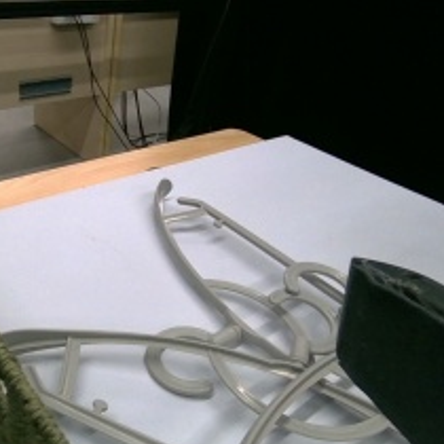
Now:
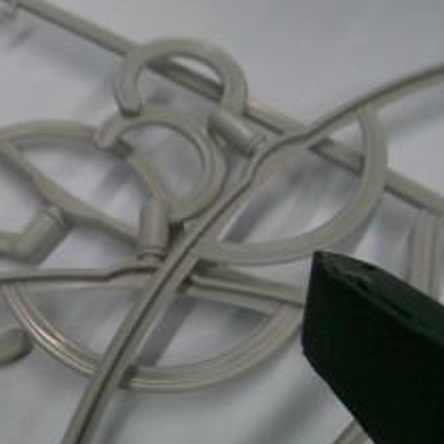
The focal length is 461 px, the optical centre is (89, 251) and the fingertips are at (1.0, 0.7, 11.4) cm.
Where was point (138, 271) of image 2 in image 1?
[291, 369]
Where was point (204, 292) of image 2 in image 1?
[331, 393]
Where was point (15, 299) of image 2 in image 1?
[216, 360]
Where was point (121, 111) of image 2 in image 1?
[286, 289]
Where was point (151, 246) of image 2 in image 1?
[299, 359]
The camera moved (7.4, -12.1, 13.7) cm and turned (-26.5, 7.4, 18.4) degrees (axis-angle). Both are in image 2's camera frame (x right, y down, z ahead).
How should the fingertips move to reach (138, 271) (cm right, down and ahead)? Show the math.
Same point in image 1: (291, 369)
Lens distortion: small
Corrected for the turn = (291, 369) rotated by (26.5, -7.4, -18.4) degrees = (219, 96)
Shift in y = 96 - 271 = -175 px
Pixels from centre = 96 - 251 = -155 px
Depth = (focal length · move down - pixels from centre · move ahead) / shift = (461 · (-12.1) - (-155) · 13.7) / (-175) = (-5578.1 - (-2123.5)) / (-175) = -3454.6 / (-175) = 19.7 cm
Right of the camera = (x - centre x) · depth / focal length = (138 - 89) · 19.7 / 461 = 2.1 cm
Down from the camera = (y - centre y) · depth / focal length = (271 - 251) · 19.7 / 461 = 0.9 cm
Offset = (right, down, depth) - fingertips = (2.1, 0.9, 19.7) - (1.0, 0.7, 11.4) = (1.1, 0.2, 8.3) cm
Between the fingers? no
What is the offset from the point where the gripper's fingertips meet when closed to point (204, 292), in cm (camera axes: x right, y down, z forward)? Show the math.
Same point in image 1: (331, 393)
Lens distortion: small
Corrected for the turn = (331, 393) rotated by (26.5, -7.4, -18.4) degrees = (257, 106)
Shift in y = 106 - 292 = -186 px
Pixels from centre = 106 - 251 = -145 px
Depth = (focal length · move down - pixels from centre · move ahead) / shift = (461 · (-12.1) - (-145) · 13.7) / (-186) = (-5578.1 - (-1986.5)) / (-186) = -3591.6 / (-186) = 19.3 cm
Right of the camera = (x - centre x) · depth / focal length = (204 - 89) · 19.3 / 461 = 4.8 cm
Down from the camera = (y - centre y) · depth / focal length = (292 - 251) · 19.3 / 461 = 1.7 cm
Offset = (right, down, depth) - fingertips = (4.8, 1.7, 19.3) - (1.0, 0.7, 11.4) = (3.8, 1.0, 7.9) cm
Between the fingers? no
